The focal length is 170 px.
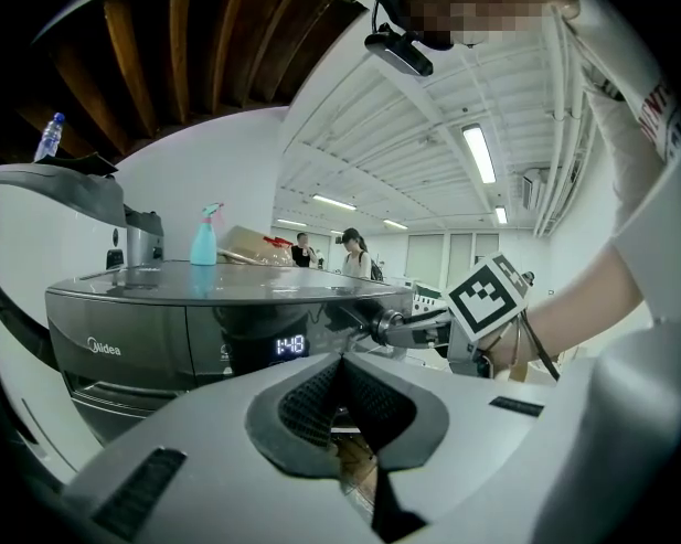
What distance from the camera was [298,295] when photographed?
0.203 meters

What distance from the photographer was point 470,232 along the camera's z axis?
14.359ft

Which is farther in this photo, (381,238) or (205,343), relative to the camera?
(381,238)

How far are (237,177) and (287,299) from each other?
1753 mm

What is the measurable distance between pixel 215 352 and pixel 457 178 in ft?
12.239

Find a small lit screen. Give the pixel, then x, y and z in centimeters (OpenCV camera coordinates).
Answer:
(288, 345), at (-5.9, 8.4, 17.6)

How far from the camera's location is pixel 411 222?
15.310 feet

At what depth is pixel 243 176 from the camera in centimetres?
137.3

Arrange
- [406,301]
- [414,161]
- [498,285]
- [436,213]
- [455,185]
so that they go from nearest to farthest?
[498,285]
[406,301]
[414,161]
[455,185]
[436,213]

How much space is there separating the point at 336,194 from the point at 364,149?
6.445 ft

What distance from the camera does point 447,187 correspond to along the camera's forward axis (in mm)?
2848

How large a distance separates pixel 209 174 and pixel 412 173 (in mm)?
3114

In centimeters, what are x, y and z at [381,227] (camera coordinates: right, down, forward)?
(130.7, -142.0, 515.7)

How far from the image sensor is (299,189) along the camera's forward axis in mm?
3967

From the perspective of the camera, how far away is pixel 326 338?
0.206 metres

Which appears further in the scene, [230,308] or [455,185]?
[455,185]

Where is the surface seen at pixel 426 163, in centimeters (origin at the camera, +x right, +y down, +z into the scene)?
(142.3, -180.1, 229.4)

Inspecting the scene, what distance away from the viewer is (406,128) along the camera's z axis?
1633mm
